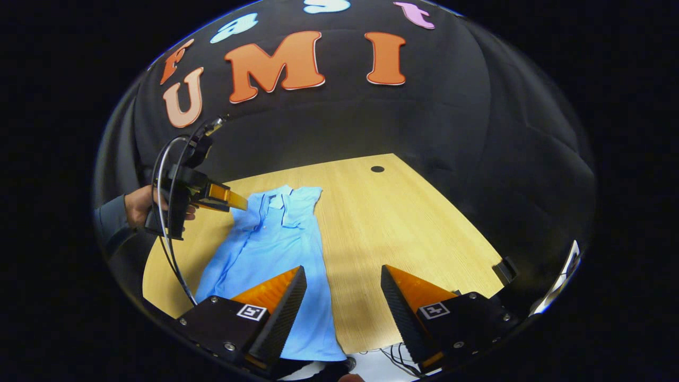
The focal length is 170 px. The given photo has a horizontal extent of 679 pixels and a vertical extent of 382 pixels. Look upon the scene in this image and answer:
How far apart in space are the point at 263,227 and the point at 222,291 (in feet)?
0.729

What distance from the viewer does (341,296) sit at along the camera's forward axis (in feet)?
0.824

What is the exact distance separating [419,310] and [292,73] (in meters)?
0.667

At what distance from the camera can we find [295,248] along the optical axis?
13.84 inches

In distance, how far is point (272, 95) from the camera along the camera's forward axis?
0.457 meters

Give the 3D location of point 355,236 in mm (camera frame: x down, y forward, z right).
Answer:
(105, 372, 35)

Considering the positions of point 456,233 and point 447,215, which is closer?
point 456,233

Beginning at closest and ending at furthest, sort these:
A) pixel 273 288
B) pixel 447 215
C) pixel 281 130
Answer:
1. pixel 273 288
2. pixel 447 215
3. pixel 281 130

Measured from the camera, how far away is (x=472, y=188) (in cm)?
60.4

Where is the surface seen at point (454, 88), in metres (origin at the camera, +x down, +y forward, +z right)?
(-0.513, 0.454, 0.484)

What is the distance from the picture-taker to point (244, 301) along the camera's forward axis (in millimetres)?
75

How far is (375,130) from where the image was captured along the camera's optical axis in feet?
2.085

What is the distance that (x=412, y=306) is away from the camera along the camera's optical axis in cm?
7.2

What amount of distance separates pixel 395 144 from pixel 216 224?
785 millimetres

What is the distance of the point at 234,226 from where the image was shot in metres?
0.404

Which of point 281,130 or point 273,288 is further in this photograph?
point 281,130

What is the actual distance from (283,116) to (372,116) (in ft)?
1.113

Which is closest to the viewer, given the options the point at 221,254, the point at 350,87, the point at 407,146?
the point at 221,254

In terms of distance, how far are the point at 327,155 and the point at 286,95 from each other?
1.065 ft

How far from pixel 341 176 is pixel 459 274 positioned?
0.503 m

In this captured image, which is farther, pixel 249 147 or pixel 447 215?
pixel 249 147

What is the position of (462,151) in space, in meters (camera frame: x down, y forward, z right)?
(-0.215, 0.573, 0.527)

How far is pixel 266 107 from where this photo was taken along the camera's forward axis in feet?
1.597
